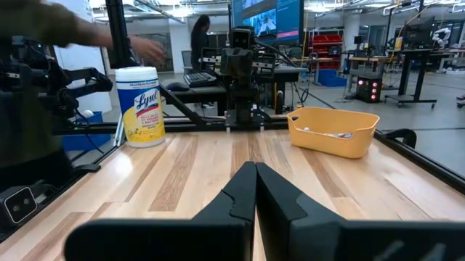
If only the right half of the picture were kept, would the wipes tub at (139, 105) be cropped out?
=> yes
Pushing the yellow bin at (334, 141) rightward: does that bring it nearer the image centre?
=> no
